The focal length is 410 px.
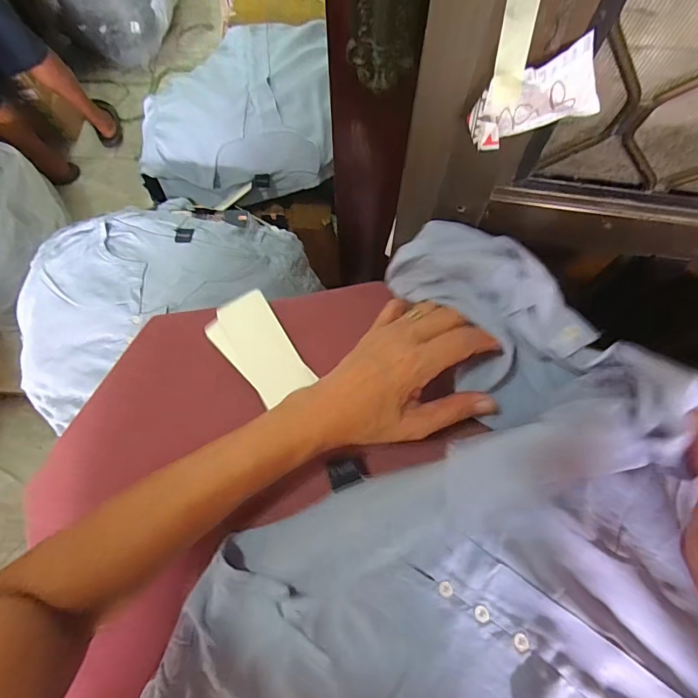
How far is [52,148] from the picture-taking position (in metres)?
1.405

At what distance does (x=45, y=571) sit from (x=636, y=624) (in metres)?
0.390

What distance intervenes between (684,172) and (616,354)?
0.351ft

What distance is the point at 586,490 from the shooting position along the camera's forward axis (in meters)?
0.319

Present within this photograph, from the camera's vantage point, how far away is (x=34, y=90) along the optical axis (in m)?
1.351

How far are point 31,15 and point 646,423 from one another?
2570mm

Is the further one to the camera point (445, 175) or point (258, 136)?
point (258, 136)

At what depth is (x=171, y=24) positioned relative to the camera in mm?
1744

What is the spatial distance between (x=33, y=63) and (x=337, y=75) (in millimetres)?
1399

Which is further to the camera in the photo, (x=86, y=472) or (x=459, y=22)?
(x=86, y=472)

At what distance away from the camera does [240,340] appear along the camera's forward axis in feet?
1.219

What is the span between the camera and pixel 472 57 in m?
0.181

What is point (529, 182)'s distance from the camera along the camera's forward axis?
25.1cm

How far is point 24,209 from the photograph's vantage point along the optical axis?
3.726ft

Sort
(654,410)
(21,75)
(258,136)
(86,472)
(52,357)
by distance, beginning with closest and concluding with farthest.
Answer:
1. (654,410)
2. (86,472)
3. (52,357)
4. (258,136)
5. (21,75)

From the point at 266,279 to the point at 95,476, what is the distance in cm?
33.5

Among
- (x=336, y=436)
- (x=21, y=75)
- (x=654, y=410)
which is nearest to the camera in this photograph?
(x=654, y=410)

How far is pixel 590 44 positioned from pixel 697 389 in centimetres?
18.5

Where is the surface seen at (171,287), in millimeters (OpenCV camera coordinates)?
(-245, -85, 565)

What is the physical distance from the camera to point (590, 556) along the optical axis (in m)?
0.302

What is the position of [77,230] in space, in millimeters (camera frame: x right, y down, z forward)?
(-415, -181, 626)

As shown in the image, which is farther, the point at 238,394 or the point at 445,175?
the point at 238,394

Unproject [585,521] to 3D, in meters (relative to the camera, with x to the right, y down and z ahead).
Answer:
(0.178, 0.130, 0.309)
